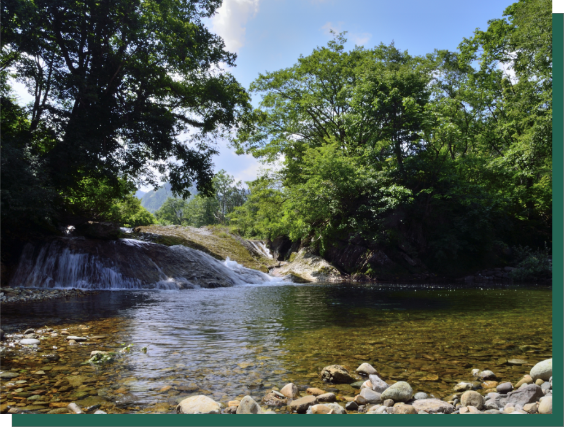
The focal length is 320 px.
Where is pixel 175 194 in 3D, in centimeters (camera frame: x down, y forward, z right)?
(-106, 1758, -583)

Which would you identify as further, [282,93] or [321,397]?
[282,93]

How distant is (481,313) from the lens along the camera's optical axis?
7500 mm

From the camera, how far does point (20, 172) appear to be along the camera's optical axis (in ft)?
35.1

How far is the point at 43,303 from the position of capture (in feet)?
27.9

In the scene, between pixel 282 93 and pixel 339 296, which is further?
pixel 282 93

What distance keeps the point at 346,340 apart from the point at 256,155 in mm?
22870

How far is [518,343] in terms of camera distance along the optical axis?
4.80 meters

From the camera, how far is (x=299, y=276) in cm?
1855

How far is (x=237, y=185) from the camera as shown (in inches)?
2936

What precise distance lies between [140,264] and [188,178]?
18.6ft

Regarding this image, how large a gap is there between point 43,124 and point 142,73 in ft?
15.9

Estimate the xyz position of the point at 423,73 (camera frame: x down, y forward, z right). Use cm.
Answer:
(-1060, 2430, 1077)

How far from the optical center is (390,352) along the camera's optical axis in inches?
174

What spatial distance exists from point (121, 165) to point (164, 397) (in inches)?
598

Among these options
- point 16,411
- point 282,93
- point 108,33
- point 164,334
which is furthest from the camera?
point 282,93

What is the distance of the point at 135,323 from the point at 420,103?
1909 centimetres

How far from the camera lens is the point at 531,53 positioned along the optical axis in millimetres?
19422

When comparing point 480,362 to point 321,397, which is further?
point 480,362

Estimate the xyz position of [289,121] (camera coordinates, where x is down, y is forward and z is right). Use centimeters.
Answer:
(-776, 2688, 67)

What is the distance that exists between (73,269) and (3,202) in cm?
346

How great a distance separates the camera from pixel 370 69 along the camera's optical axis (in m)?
22.5

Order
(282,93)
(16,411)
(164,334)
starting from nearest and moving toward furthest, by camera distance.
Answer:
(16,411), (164,334), (282,93)
